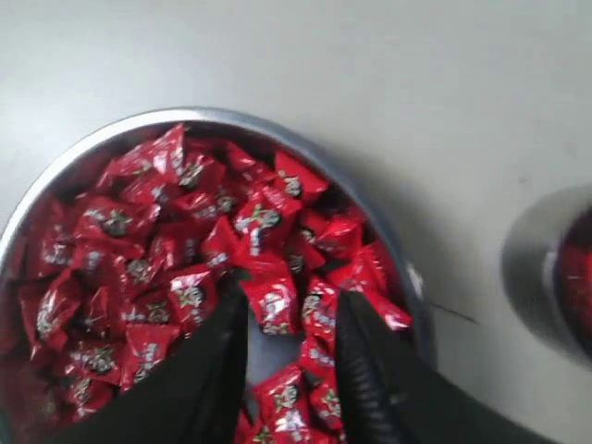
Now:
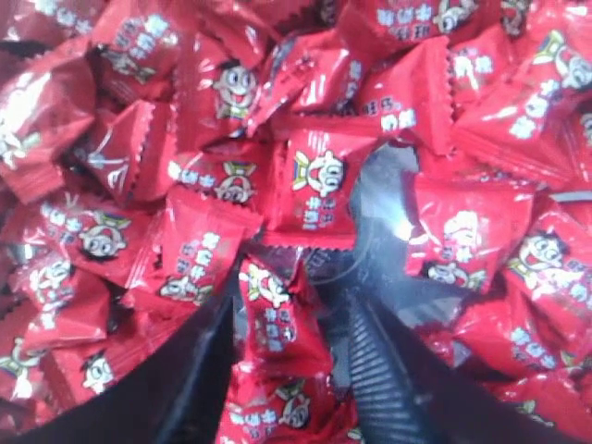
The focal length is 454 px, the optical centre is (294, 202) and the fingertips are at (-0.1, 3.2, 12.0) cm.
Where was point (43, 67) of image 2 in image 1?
[54, 286]
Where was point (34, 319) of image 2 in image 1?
[75, 412]
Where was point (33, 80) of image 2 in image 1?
[51, 293]
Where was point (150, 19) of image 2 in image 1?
[90, 254]
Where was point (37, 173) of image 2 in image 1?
[58, 336]
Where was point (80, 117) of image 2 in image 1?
[74, 304]
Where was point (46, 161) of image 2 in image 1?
[59, 329]
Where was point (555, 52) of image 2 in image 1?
[256, 214]
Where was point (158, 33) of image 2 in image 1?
[96, 258]
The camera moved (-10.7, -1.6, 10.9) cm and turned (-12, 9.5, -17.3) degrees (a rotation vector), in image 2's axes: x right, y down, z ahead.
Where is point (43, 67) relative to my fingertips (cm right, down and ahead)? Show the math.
In image 1: (54, 286)
Lens distortion: small
Without the rotation = (54, 286) rotated by (12, -9.5, 17.3) degrees = (-53, 100)
Shift in x = -53 - 43 = -96 px
Pixels from centre = -53 - 294 = -347 px
Depth = (focal length * move right - pixels from centre * move ahead) / shift = (454 * (-10.7) - (-347) * 10.9) / (-96) = (-4857.8 - (-3782.3)) / (-96) = -1075.5 / (-96) = 11.2 cm
Right of the camera = (x - centre x) * depth / focal length = (43 - 294) * 11.2 / 454 = -6.2 cm
Down from the camera = (y - centre y) * depth / focal length = (67 - 202) * 11.2 / 454 = -3.3 cm
Offset = (right, down, depth) - fingertips = (-6.2, -3.3, 11.2) - (-0.1, 3.2, 12.0) = (-6.1, -6.5, -0.8) cm
Between the fingers? no
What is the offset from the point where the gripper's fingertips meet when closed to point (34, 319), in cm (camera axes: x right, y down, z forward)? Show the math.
In image 1: (75, 412)
Lens distortion: small
Without the rotation = (75, 412) rotated by (12, -9.5, 17.3) degrees = (-52, 235)
Shift in x = -52 - 34 = -86 px
Pixels from centre = -52 - 294 = -346 px
Depth = (focal length * move right - pixels from centre * move ahead) / shift = (454 * (-10.7) - (-346) * 10.9) / (-86) = (-4857.8 - (-3771.4)) / (-86) = -1086.4 / (-86) = 12.6 cm
Right of the camera = (x - centre x) * depth / focal length = (34 - 294) * 12.6 / 454 = -7.2 cm
Down from the camera = (y - centre y) * depth / focal length = (319 - 202) * 12.6 / 454 = 3.2 cm
Offset = (right, down, depth) - fingertips = (-7.2, 3.2, 12.6) - (-0.1, 3.2, 12.0) = (-7.1, 0.0, 0.6) cm
Between the fingers? no
